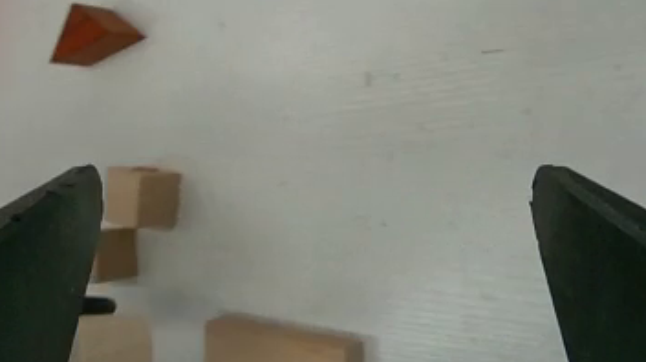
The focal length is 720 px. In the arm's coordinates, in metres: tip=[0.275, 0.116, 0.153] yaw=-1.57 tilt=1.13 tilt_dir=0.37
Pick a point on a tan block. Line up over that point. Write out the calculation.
Tan block: pixel (143, 191)
Going straight down, the gripper lands at: (574, 171)
Gap right in the image ≈ -0.222 m
Gap up in the image ≈ -0.011 m
Image right, in the arm's axes = (cos(yaw), sin(yaw)) = (cos(-1.57), sin(-1.57)) = (0.001, -1.000)
Image up, in the arm's axes = (-sin(yaw), cos(yaw)) = (1.000, 0.001)
Move = gap right * image right + gap up * image up = -0.222 * (0.001, -1.000) + (-0.011) * (1.000, 0.001) = (-0.011, 0.222) m
Target = tip + move = (0.275, 0.116) + (-0.011, 0.222) = (0.264, 0.338) m
Distance to move = sqrt((-0.011)^2 + 0.222^2) = 0.222 m
Already lined up (within 0.02 m)? 0.222 >= 0.02, so no
